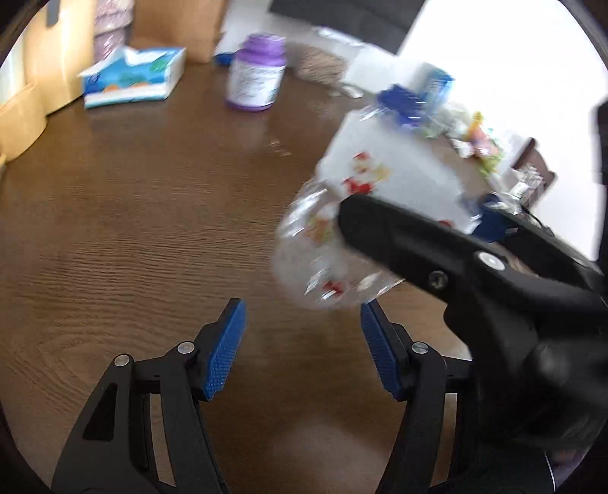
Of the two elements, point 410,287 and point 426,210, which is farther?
point 410,287

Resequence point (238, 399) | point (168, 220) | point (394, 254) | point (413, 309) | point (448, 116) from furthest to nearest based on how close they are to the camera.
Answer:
point (448, 116) > point (413, 309) > point (168, 220) > point (238, 399) > point (394, 254)

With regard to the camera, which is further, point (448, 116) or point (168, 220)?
point (448, 116)

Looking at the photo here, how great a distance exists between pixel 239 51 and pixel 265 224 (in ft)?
0.691

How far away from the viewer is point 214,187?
177 mm

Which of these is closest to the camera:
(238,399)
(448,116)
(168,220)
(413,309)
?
(238,399)

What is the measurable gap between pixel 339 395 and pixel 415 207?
0.121 meters

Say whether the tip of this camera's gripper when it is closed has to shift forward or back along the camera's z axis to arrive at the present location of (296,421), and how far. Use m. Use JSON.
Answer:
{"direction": "back", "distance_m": 0.022}

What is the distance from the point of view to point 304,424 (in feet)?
0.356

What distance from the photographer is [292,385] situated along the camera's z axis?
0.395 ft

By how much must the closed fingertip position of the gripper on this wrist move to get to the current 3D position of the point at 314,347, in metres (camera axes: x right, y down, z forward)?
(0.008, 0.031, 0.007)

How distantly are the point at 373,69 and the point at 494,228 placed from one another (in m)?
0.554

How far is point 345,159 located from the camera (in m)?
0.076

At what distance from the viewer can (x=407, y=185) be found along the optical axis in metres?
0.070

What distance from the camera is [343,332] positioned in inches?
5.87

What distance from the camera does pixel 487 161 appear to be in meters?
0.495

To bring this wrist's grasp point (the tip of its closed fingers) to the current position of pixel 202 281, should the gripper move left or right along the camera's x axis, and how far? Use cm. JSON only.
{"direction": "left", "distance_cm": 6.2}

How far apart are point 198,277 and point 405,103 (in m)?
0.365

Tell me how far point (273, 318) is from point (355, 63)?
0.577 metres

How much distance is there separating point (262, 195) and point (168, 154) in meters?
0.100

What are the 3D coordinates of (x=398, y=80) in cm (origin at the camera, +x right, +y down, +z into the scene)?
(25.0, -42.3, 46.8)

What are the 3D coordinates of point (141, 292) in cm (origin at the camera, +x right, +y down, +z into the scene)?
(-9.9, 3.1, 11.8)

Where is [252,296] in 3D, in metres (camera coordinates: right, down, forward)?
(-0.031, 0.034, 0.143)

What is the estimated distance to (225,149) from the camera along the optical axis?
205mm

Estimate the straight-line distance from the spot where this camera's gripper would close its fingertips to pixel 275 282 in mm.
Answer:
29

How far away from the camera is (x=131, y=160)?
16.3 centimetres
